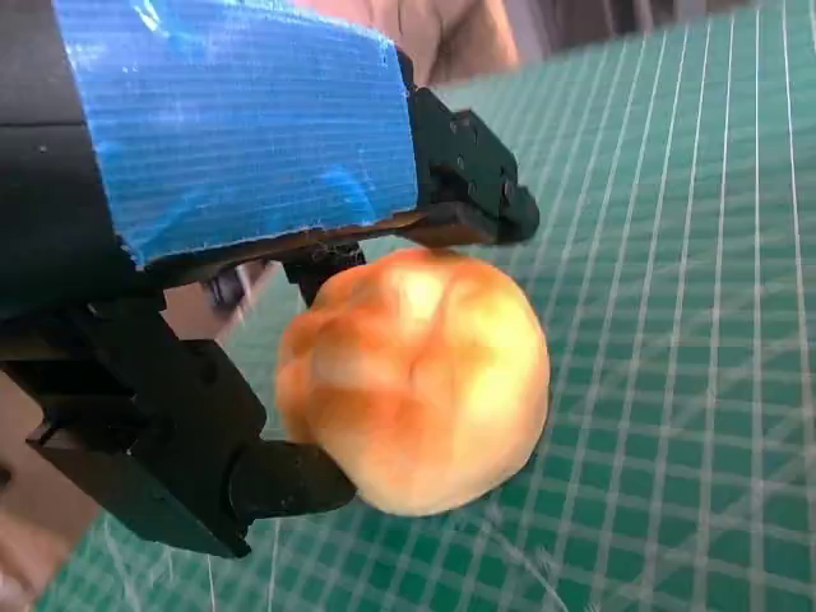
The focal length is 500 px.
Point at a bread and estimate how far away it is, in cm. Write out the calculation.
Pixel: (412, 372)
Opposite edges: (320, 291), (525, 462)
Size in pixels = √((525 − 320)² + (462 − 291)²) = 267 px
True size ≈ 6.5 cm
Depth = focal length × true size / size in pixels = 500 × 6.5 / 267 = 12.2 cm
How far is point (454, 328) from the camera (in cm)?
11.6
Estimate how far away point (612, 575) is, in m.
0.110
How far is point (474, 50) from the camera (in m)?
2.173
